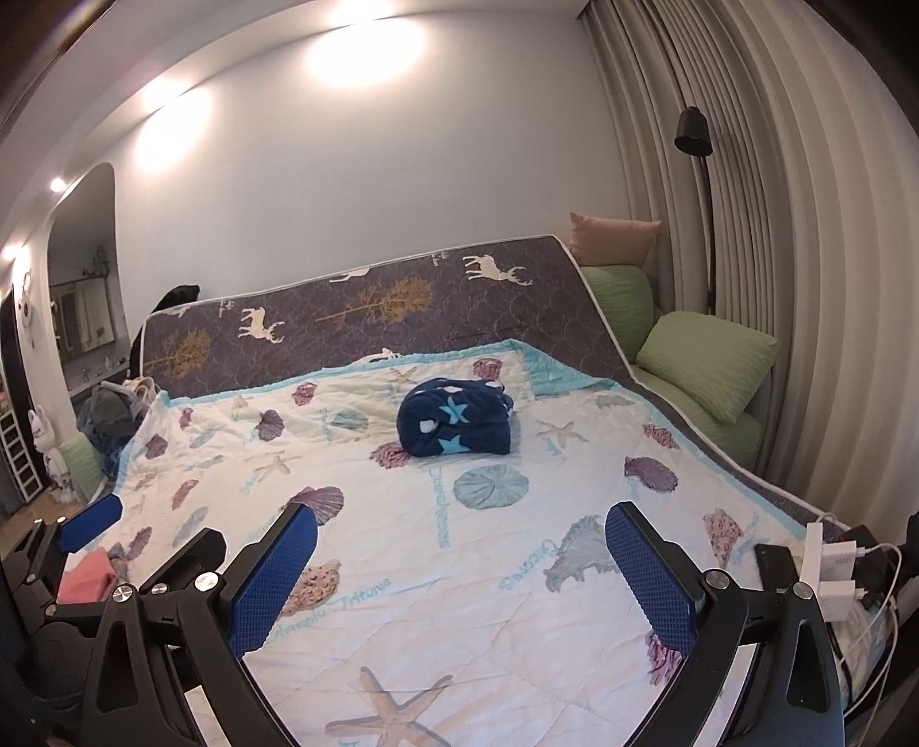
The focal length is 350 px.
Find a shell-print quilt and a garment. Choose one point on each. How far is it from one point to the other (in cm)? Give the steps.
Shell-print quilt: pixel (460, 603), depth ≈ 30.7 cm
Garment: pixel (445, 416), depth ≈ 58.6 cm
Offset in the image plane ≈ 17.5 cm
Depth offset = 58.6 - 30.7 = 27.9 cm
Distance = √(offset in the image plane² + depth offset²) = √(17.5² + 27.9²) = 32.9 cm
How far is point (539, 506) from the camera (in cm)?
44.9
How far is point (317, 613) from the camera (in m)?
0.294
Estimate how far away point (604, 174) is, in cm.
130.9
